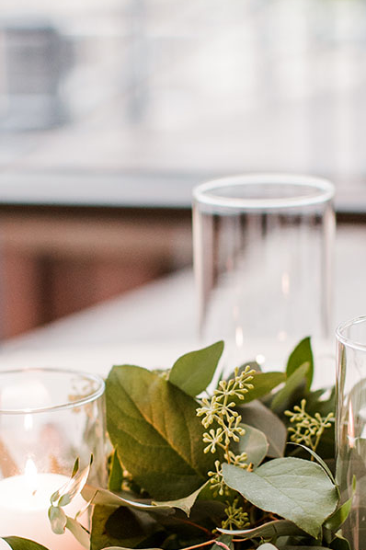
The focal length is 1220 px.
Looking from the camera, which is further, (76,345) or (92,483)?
(76,345)

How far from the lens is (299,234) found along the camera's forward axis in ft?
3.41

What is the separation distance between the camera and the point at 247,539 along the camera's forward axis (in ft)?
2.14

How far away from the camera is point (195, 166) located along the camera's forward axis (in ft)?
9.20

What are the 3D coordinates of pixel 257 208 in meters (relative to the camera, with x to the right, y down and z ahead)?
(0.06, -0.06, 1.02)

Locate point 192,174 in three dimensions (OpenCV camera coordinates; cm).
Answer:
(2, -22, 273)

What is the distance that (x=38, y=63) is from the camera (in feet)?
10.5

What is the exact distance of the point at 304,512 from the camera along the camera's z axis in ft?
2.00

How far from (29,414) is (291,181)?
432 millimetres

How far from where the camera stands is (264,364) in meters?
0.97

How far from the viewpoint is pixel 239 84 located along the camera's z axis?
326 centimetres

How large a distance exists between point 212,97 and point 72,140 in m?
0.41

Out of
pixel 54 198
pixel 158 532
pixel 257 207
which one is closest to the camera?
pixel 158 532

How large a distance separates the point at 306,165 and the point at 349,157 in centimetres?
15

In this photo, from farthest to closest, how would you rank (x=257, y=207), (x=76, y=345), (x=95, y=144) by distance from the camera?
(x=76, y=345) > (x=95, y=144) > (x=257, y=207)

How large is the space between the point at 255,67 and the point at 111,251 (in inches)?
40.0

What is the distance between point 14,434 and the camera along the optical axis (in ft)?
2.34

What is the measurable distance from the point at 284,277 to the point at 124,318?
3032mm

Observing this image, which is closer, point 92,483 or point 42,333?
point 92,483

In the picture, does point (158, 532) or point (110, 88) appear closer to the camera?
point (158, 532)

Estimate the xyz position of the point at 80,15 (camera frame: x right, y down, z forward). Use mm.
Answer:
(-261, -661, 3154)

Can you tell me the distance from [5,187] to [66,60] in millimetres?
625

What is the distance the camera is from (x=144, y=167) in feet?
9.24
